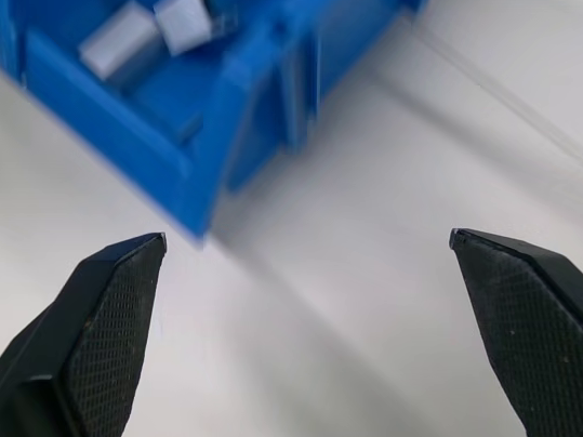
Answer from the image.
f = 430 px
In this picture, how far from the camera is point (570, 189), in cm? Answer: Approx. 19.3 cm.
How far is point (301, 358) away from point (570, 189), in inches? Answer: Approx. 5.5 in.
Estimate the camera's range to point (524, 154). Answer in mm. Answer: Approx. 197 mm.
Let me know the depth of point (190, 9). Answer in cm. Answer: Approx. 17.9 cm.
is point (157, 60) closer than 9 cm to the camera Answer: No.
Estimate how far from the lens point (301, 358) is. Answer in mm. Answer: Approx. 174 mm.
